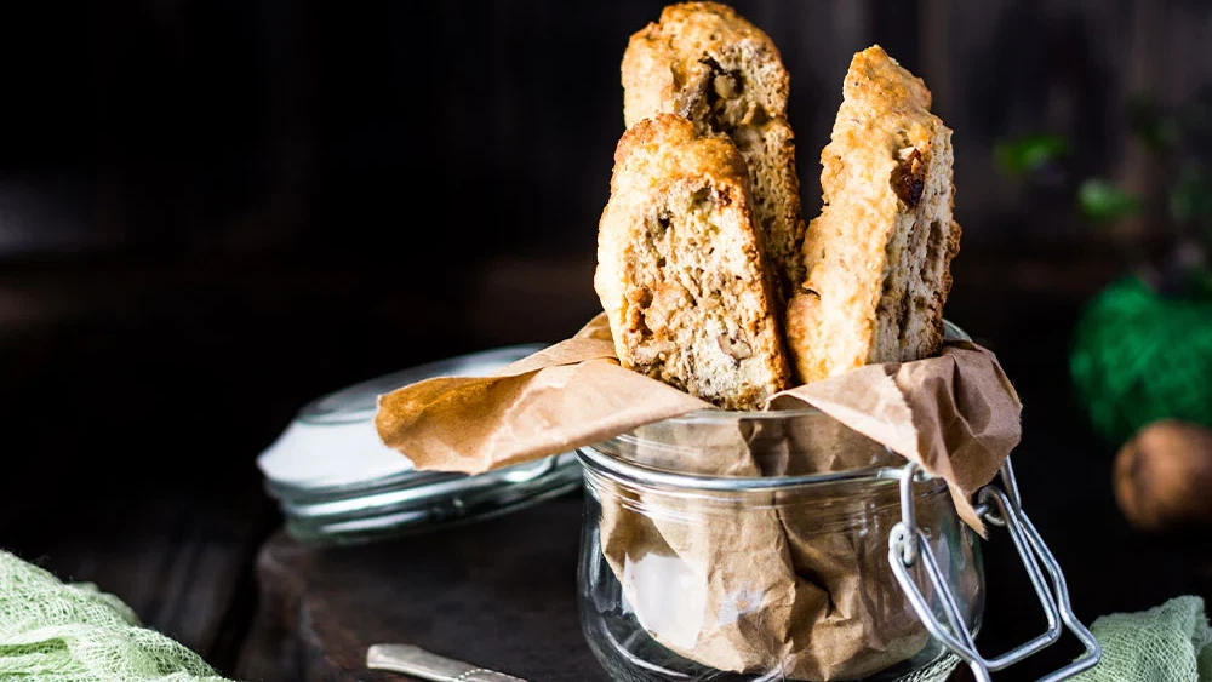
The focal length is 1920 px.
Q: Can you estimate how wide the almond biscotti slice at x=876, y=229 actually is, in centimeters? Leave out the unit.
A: 3.2
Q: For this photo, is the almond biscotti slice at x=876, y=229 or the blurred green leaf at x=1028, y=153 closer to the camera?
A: almond biscotti slice
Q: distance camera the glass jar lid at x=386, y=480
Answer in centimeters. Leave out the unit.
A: 52.8
